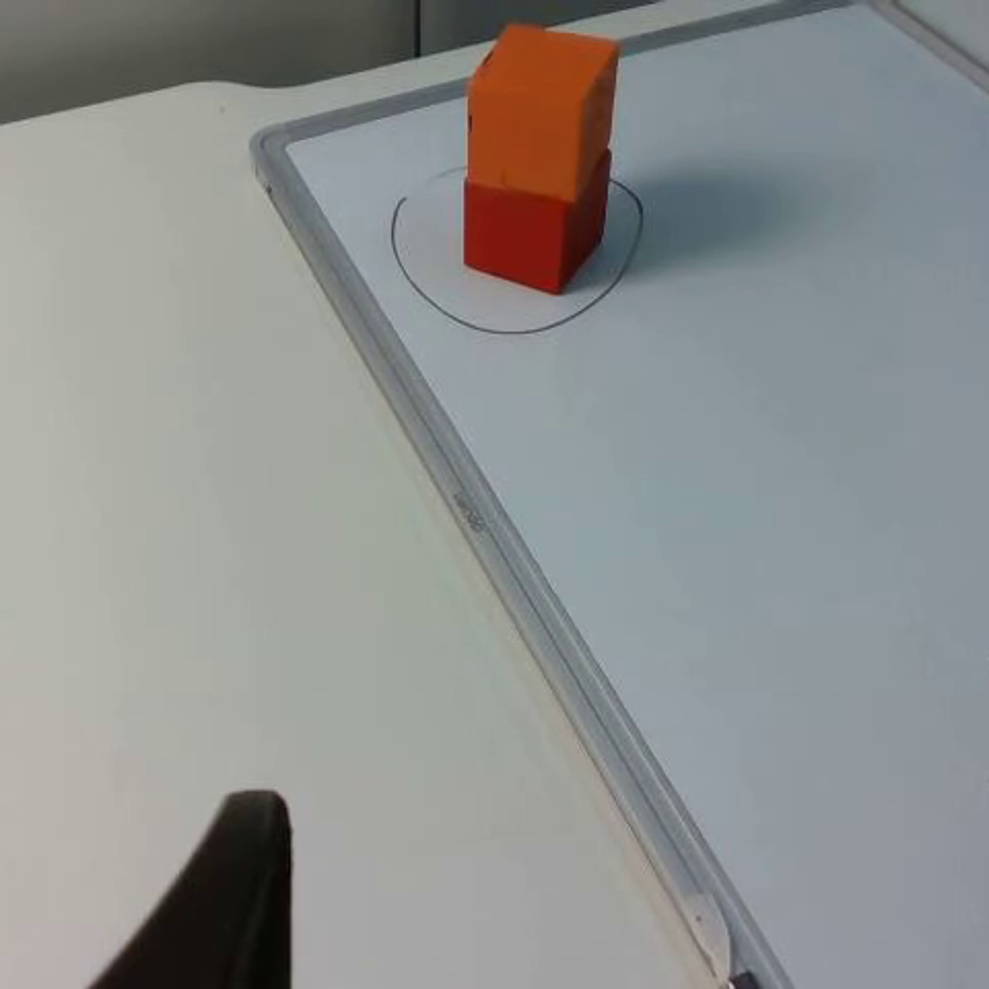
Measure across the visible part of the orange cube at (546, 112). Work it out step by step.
True size ≈ 6.2 cm
Endpoints: (468, 100), (610, 123)
Size in pixels = √((610 − 468)² + (123 − 100)²) = 144 px
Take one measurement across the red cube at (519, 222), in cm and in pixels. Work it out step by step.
True size ≈ 6.4 cm
Endpoints: (464, 222), (602, 222)
Size in pixels = 602 − 464 = 138 px
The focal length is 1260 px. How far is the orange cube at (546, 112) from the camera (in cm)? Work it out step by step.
Depth = focal length × true size ÷ size in pixels = 1260 × 6.2 ÷ 144 = 54.2 cm
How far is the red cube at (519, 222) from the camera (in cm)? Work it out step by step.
Depth = focal length × true size ÷ size in pixels = 1260 × 6.4 ÷ 138 = 58.4 cm
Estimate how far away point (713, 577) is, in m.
0.473
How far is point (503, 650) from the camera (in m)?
0.461
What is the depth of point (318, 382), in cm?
56.1
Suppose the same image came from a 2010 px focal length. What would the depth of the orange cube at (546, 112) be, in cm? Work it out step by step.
Depth = focal length × true size ÷ size in pixels = 2010 × 6.2 ÷ 144 = 86.5 cm
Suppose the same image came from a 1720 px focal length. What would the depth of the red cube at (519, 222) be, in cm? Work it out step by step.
Depth = focal length × true size ÷ size in pixels = 1720 × 6.4 ÷ 138 = 79.8 cm
